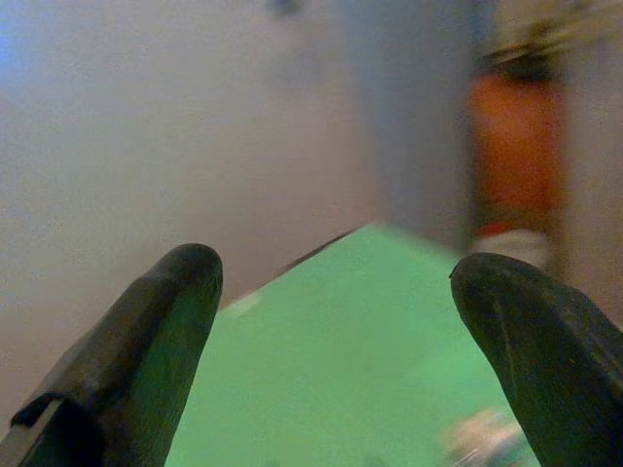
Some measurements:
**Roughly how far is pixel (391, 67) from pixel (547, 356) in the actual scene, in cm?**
91 centimeters.

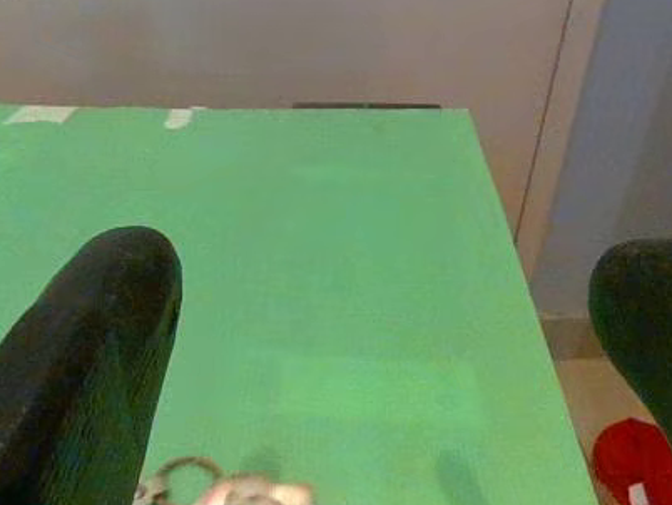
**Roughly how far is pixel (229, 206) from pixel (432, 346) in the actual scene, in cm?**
16 centimeters.

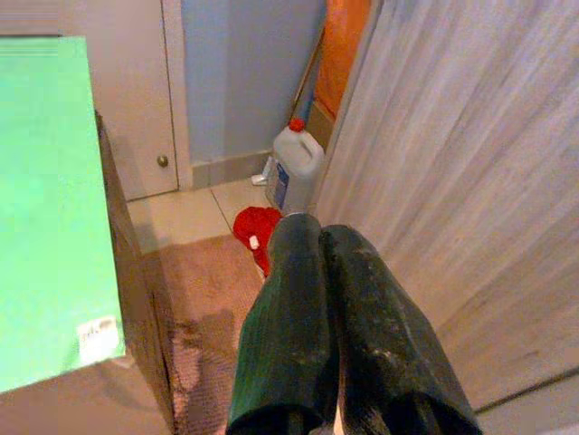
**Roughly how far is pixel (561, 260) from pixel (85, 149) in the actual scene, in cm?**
49 centimeters.

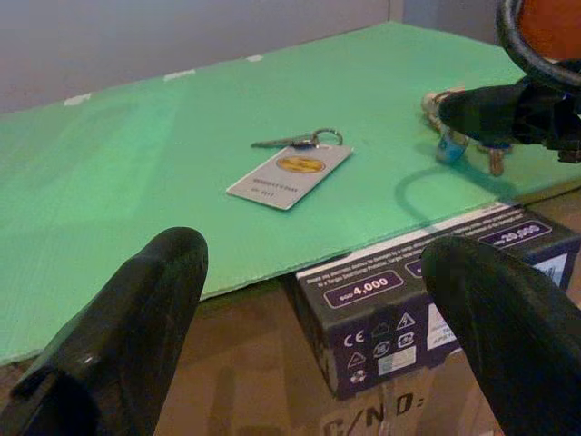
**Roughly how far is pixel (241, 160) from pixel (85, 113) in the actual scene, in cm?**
29 centimeters.

